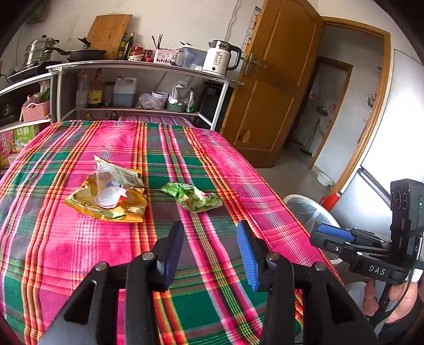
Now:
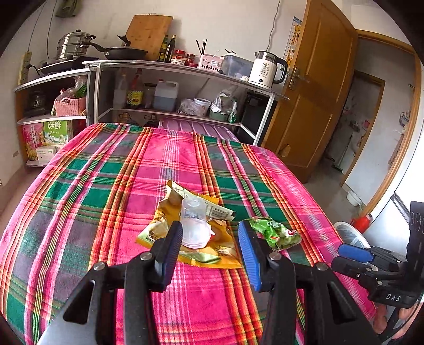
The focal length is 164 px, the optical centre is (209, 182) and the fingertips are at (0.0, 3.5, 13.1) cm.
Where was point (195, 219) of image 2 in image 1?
[117, 187]
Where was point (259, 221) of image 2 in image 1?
[172, 185]
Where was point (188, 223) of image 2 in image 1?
[108, 190]
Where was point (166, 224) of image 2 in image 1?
[89, 190]
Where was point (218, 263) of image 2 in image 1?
[123, 219]
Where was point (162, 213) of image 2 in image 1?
[87, 182]
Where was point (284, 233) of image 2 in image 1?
[198, 195]
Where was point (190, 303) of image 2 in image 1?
[100, 256]
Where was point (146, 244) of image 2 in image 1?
[70, 204]
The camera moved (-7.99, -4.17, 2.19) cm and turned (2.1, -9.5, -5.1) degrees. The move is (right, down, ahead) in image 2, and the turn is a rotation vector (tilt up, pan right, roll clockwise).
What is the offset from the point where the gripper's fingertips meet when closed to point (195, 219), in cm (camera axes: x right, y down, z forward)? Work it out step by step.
Same point in image 1: (117, 187)
Lens distortion: too large to triangulate
Depth ≈ 17.0 cm
Right of the camera = (x - centre x) × depth / focal length = (195 - 209) × 17.0 / 164 = -1.5 cm
Down from the camera = (y - centre y) × depth / focal length = (219 - 182) × 17.0 / 164 = 3.8 cm
Offset = (right, down, depth) - fingertips = (-1.5, 3.8, 17.0) - (0.0, 3.5, 13.1) = (-1.5, 0.3, 3.9) cm
Between the fingers? no
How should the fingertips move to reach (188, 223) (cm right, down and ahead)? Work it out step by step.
Same point in image 1: (108, 190)
Lens distortion: too large to triangulate
Depth ≈ 17.2 cm
Right of the camera = (x - centre x) × depth / focal length = (188 - 209) × 17.2 / 164 = -2.2 cm
Down from the camera = (y - centre y) × depth / focal length = (223 - 182) × 17.2 / 164 = 4.3 cm
Offset = (right, down, depth) - fingertips = (-2.2, 4.3, 17.2) - (0.0, 3.5, 13.1) = (-2.2, 0.8, 4.1) cm
Between the fingers? no
